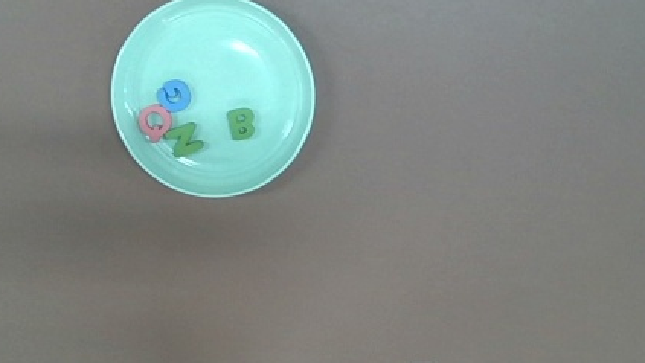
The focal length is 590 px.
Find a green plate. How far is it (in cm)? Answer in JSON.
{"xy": [214, 78], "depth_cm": 59.2}
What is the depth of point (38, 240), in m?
0.636
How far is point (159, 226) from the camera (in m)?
0.628
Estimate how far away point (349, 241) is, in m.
0.624
